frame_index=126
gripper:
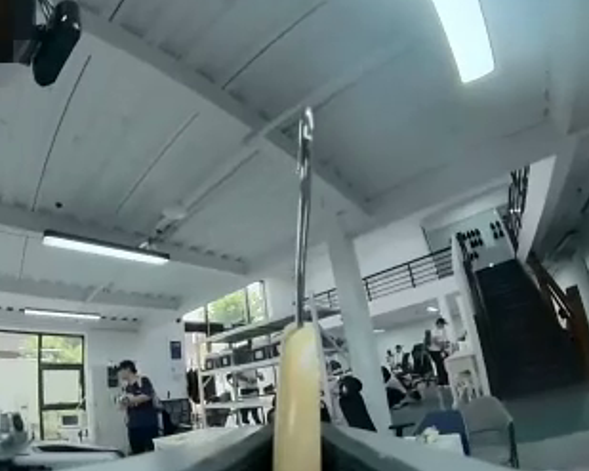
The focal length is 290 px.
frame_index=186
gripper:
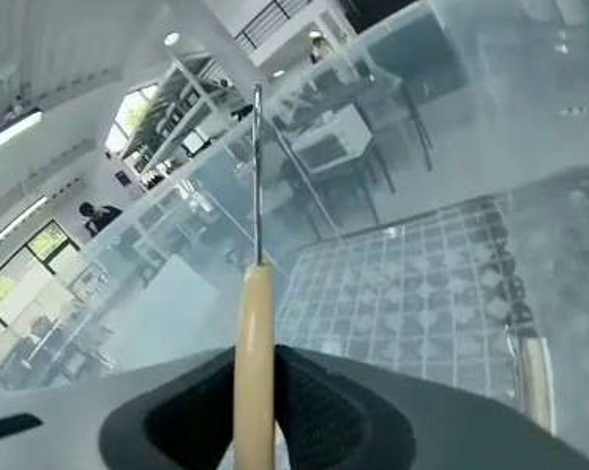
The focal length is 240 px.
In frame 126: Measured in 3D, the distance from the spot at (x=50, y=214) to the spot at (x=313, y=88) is 249 cm.
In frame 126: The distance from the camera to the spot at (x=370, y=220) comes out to 299 cm.
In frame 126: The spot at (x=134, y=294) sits 431 cm from the camera.
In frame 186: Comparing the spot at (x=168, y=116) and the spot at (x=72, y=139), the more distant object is the spot at (x=72, y=139).
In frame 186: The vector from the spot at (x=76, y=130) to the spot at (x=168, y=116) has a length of 223 cm.
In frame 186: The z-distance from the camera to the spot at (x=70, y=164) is 310 cm.
